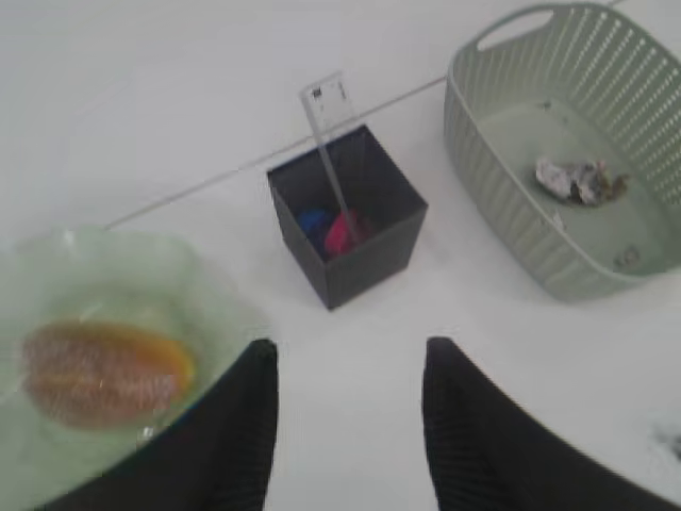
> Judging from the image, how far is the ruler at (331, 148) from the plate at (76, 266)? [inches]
Estimated: 7.7 inches.
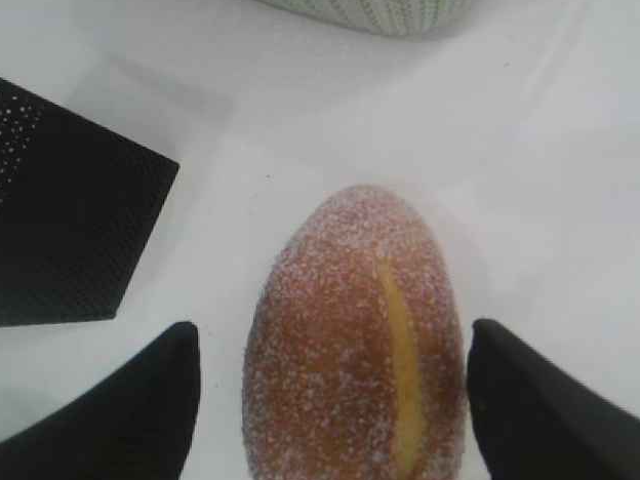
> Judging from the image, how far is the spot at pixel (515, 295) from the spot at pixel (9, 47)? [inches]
Estimated: 9.9 inches.
